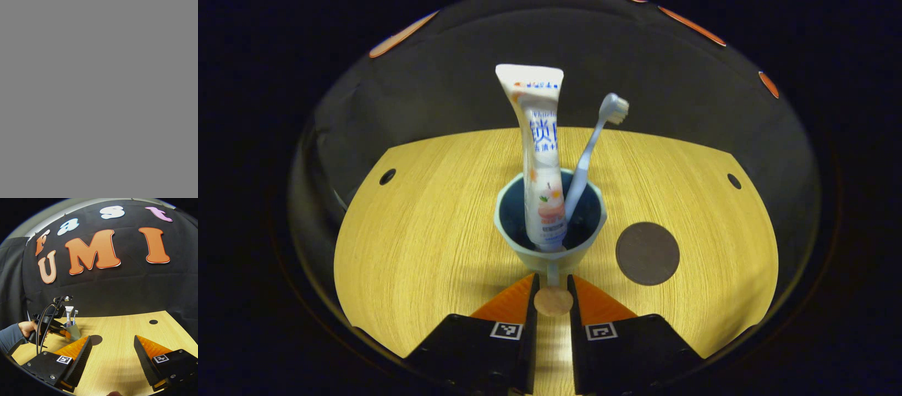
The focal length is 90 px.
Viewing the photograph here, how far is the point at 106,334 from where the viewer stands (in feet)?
1.40

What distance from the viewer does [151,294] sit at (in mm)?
489

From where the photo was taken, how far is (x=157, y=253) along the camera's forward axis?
374mm

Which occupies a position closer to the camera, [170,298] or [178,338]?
[178,338]

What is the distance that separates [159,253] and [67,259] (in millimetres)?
618

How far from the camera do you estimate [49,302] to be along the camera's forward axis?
2.597 ft

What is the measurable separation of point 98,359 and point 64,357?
277 millimetres

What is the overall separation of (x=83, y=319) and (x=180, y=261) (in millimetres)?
861

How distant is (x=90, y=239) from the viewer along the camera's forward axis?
1.499 feet

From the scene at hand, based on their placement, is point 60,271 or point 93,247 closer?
point 93,247

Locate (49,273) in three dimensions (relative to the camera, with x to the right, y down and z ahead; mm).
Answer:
(-440, -238, 662)

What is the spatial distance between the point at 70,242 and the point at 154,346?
2.402ft

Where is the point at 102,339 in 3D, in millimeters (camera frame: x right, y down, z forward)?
(11, 237, 390)

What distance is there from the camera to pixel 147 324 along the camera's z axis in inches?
16.73

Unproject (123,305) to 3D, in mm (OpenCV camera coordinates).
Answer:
(168, 67, 580)

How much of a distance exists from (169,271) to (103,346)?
0.60 metres

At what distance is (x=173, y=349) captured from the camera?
0.612 feet

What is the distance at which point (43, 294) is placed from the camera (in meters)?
0.79

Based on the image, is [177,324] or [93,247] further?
[93,247]

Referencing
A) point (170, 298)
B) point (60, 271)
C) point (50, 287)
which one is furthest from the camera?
point (50, 287)

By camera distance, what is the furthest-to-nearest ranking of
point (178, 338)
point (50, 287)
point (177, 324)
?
point (50, 287)
point (177, 324)
point (178, 338)

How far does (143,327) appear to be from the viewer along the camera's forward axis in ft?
1.34

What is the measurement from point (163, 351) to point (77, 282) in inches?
24.46
